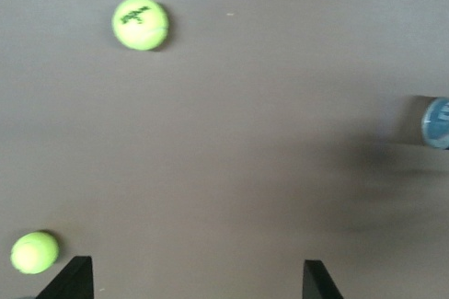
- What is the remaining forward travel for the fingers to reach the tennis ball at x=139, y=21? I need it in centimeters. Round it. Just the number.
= 31
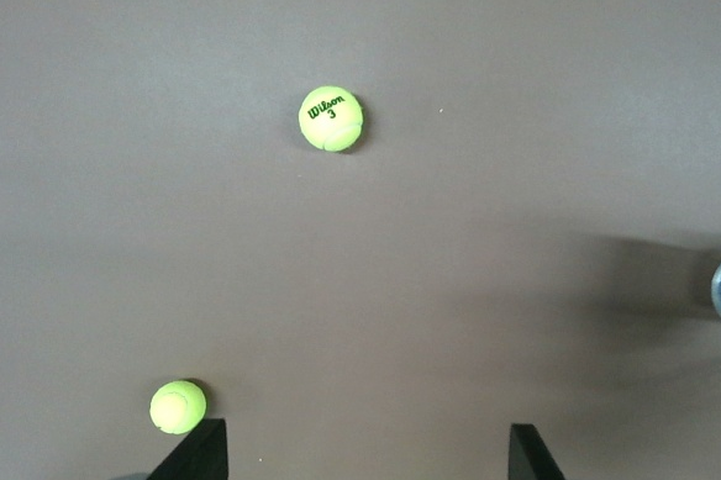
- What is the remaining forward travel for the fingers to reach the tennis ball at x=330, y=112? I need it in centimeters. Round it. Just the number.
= 35
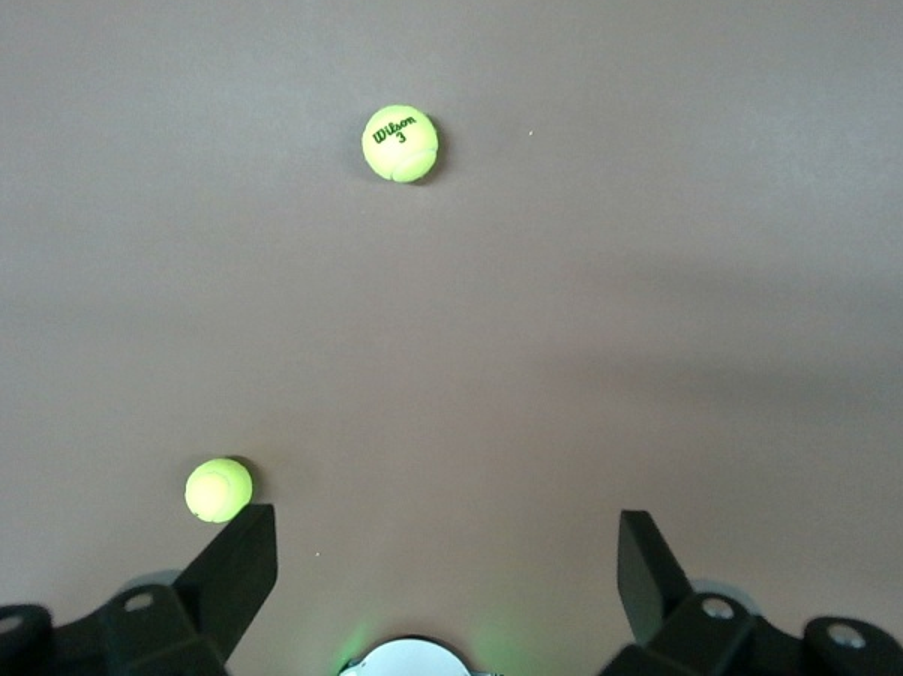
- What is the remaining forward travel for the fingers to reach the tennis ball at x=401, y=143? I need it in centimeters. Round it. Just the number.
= 37
